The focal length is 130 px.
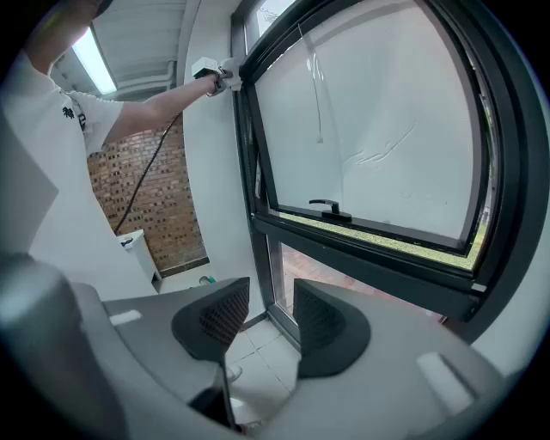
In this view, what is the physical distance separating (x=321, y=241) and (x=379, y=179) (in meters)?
0.230

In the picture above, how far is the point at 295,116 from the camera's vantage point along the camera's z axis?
409 millimetres

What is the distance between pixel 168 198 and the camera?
134.1 centimetres

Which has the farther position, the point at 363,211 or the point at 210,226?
the point at 210,226

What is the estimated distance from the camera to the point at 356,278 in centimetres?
26.7

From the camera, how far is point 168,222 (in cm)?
137.7

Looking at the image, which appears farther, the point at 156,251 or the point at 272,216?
the point at 156,251

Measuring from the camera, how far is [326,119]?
327 mm

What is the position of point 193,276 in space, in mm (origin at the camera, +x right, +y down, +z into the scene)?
(-1065, 763, 1485)

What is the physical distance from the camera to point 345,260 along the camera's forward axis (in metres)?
0.286

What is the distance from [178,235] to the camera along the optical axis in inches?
57.82

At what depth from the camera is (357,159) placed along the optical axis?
0.309 metres

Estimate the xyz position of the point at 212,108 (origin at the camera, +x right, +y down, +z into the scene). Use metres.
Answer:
(-0.294, -0.530, 0.478)

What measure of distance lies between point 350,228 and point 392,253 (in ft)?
0.483

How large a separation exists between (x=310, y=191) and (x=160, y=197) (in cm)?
172.9

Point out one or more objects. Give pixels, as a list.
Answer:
- white cabinet (137, 253)

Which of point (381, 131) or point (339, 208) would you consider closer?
point (381, 131)

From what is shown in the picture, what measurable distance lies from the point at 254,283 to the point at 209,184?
661 millimetres
